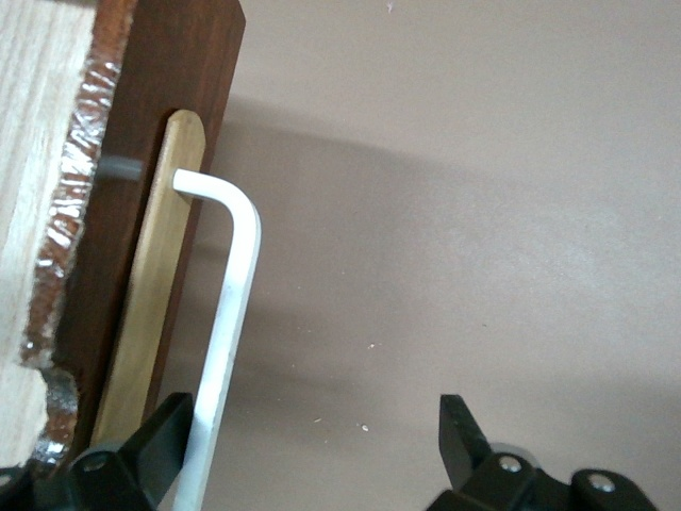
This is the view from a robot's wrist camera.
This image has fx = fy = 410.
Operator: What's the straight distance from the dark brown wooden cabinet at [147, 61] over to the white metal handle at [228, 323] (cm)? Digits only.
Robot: 8.3
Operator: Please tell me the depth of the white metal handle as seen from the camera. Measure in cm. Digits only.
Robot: 13.7
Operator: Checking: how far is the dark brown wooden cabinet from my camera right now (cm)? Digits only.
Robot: 12.0
